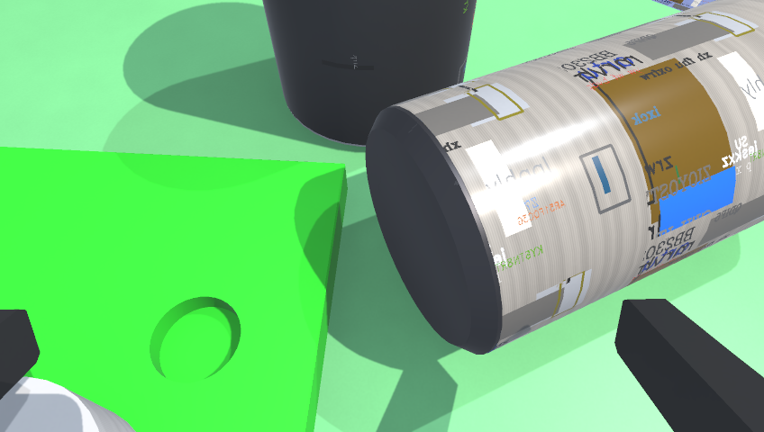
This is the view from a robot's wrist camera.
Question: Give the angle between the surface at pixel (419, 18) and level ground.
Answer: 90 degrees

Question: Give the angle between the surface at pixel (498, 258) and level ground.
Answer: 47 degrees

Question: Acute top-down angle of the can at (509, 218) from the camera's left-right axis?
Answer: 25 degrees

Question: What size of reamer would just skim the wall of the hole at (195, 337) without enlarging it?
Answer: 1 inch

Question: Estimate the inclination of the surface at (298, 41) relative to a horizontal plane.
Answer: 90 degrees

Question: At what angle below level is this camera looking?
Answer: 55 degrees

